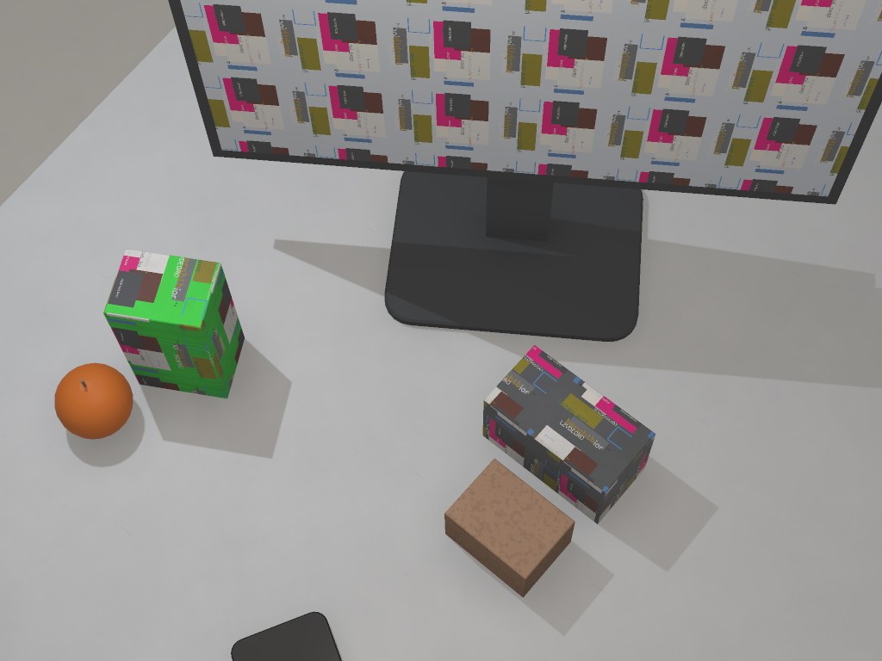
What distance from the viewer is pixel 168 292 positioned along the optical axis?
1029 mm

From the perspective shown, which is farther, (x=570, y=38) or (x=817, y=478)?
(x=817, y=478)

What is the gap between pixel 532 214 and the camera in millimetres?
1147

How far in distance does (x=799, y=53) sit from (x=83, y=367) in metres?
0.604

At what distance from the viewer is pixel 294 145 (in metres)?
1.075

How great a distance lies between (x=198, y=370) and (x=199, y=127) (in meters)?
0.284

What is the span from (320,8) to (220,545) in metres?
0.430

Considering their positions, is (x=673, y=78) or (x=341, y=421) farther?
(x=341, y=421)

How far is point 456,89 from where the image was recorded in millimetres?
989

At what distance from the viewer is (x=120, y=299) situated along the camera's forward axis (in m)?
1.027

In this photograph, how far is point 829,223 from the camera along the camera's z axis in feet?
3.934

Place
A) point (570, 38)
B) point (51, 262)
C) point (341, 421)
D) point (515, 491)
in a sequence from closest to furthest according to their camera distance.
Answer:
point (570, 38), point (515, 491), point (341, 421), point (51, 262)

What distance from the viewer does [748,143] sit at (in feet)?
3.315

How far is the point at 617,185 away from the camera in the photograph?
1.079 m

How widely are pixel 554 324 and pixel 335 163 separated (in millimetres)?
231

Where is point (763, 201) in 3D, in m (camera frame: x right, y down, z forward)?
(0.292, -0.116, 1.211)

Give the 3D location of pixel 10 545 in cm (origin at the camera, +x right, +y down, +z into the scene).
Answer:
(-34.4, 17.2, 107.2)

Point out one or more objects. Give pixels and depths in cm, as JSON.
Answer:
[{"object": "monitor", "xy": [539, 127], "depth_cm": 102.0}]
